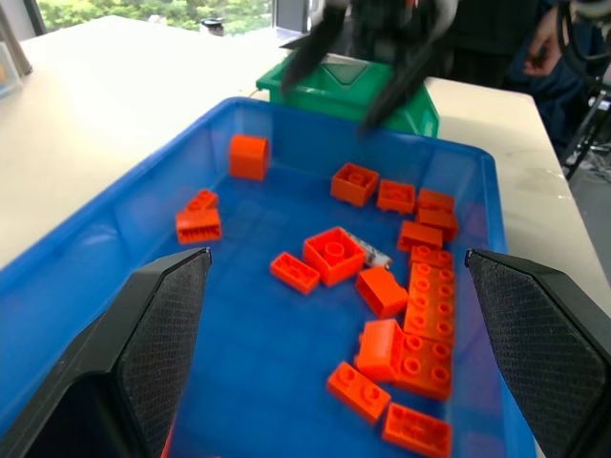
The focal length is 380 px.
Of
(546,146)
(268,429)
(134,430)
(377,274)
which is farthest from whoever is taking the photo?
(546,146)

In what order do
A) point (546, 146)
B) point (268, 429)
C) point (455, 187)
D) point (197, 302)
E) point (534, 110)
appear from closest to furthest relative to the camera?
point (197, 302) → point (268, 429) → point (455, 187) → point (546, 146) → point (534, 110)

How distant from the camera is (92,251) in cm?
20.9

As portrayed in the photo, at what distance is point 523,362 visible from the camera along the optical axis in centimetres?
7.4

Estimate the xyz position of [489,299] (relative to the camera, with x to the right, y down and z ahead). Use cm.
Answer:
(4.4, 1.6, 8.8)

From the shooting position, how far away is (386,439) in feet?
0.57

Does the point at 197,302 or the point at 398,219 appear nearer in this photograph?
the point at 197,302

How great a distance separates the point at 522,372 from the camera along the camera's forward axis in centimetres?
7.4

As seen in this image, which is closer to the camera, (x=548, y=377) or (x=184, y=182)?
(x=548, y=377)

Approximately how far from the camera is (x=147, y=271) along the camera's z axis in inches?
2.99

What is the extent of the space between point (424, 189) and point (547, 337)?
26.6cm

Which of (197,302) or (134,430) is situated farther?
(197,302)

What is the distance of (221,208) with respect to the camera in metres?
0.31

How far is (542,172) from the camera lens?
40.6 cm

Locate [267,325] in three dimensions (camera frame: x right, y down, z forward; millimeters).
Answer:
(-22, 57, 227)

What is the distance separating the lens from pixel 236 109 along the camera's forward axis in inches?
13.13

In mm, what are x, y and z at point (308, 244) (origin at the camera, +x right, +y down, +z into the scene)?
(3, 8, 254)

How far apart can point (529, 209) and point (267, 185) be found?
23.8 centimetres

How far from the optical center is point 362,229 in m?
0.30

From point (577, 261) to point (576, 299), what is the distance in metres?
0.28

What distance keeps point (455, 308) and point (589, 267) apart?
14.8 centimetres

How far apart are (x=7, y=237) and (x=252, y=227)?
18.0 cm

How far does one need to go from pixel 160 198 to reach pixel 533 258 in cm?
27.9
